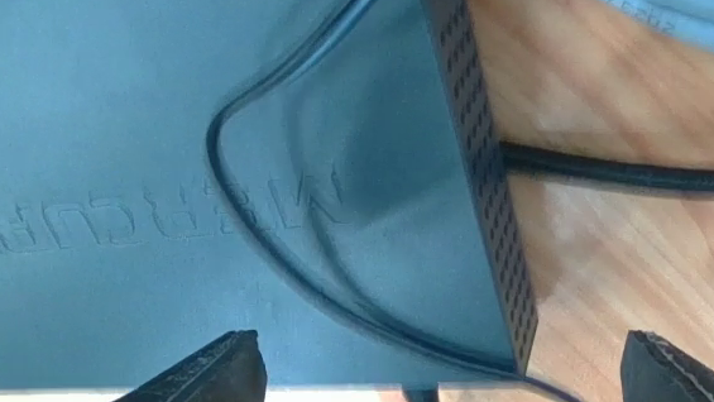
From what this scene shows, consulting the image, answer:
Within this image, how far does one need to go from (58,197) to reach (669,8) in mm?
134

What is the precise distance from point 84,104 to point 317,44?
55 millimetres

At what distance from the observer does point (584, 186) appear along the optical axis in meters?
0.174

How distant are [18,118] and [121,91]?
0.028 metres

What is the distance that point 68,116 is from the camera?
0.575ft

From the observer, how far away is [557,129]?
171 mm

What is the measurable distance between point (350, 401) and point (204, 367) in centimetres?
10.4

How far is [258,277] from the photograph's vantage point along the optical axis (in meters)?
0.177

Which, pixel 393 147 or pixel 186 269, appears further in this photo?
pixel 186 269

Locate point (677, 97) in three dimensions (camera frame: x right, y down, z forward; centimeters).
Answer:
(6.5, -2.1, 15.9)

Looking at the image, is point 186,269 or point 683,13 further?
point 186,269

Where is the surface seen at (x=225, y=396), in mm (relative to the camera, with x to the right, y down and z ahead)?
(-20, 30, 127)

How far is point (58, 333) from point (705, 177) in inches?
6.15

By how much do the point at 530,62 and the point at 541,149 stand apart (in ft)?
0.062

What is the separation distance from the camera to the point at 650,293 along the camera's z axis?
0.179 meters

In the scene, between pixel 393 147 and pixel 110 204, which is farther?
pixel 110 204

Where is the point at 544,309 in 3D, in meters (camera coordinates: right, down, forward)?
(0.045, 0.026, 0.190)

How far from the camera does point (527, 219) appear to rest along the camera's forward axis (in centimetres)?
18.2

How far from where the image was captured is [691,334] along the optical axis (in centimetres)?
18.0

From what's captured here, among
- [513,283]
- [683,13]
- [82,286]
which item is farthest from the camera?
[82,286]

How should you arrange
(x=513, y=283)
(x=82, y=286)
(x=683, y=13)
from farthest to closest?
(x=82, y=286), (x=513, y=283), (x=683, y=13)

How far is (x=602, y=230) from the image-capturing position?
0.580 feet

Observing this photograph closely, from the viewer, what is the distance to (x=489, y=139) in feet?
0.550
